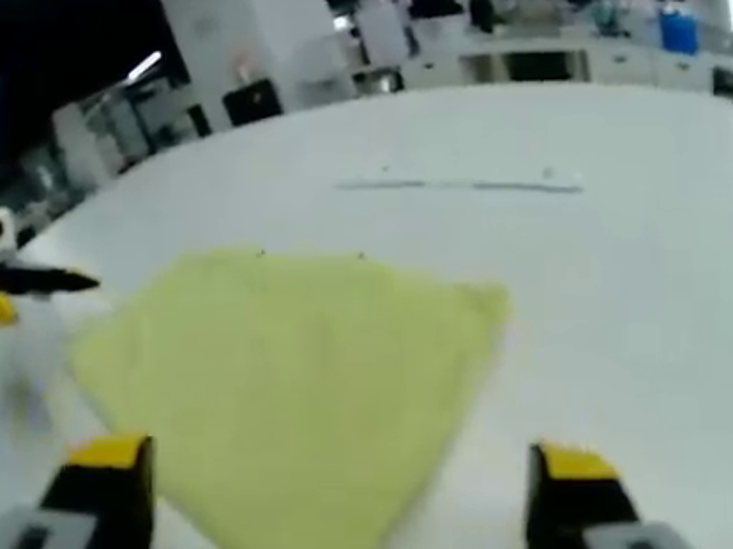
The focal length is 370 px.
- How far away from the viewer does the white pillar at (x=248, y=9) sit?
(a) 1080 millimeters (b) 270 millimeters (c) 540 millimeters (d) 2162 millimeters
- d
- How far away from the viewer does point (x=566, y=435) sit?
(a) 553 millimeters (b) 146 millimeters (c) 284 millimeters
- b
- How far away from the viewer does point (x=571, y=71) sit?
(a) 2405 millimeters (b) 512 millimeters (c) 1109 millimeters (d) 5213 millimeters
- a
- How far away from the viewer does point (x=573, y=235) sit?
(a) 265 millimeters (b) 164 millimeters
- a
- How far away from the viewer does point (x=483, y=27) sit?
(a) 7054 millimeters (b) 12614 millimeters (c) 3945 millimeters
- c
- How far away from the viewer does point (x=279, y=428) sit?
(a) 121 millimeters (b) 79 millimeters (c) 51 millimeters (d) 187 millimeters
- d
